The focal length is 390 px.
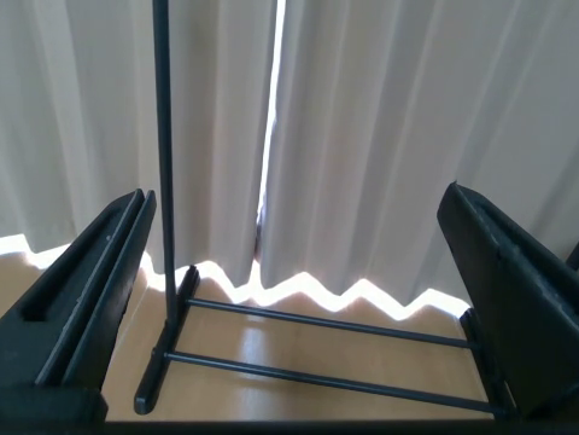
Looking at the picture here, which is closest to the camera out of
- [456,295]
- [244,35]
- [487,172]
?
[244,35]

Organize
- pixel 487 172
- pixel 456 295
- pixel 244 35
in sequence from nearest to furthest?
1. pixel 244 35
2. pixel 487 172
3. pixel 456 295

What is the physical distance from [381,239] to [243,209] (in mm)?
352

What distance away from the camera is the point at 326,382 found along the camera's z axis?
34.32 inches

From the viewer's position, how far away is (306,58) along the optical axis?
75.0 centimetres

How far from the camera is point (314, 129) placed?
85.5cm

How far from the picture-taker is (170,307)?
2.911 ft

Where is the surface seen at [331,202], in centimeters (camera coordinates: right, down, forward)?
(9.4, -3.7, 94.2)

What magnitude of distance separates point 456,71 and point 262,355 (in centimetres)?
71.8

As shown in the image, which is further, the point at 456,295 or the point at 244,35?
the point at 456,295

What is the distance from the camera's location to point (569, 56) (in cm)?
75.0

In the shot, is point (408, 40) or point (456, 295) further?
point (456, 295)

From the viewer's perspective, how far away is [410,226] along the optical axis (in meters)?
0.96

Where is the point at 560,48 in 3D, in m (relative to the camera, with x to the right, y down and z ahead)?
(0.491, -0.307, 0.750)

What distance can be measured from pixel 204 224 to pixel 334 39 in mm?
544

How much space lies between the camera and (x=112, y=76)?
2.610 ft

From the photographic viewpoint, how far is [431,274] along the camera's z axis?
1.05 metres

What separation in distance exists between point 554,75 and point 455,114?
18.7 cm

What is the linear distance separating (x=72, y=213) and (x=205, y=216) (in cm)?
37.7

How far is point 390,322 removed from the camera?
1048 millimetres

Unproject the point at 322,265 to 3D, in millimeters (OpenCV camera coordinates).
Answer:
(83, 122, 1049)

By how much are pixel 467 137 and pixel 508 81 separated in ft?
0.39

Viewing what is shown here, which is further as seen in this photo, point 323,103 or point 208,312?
point 208,312
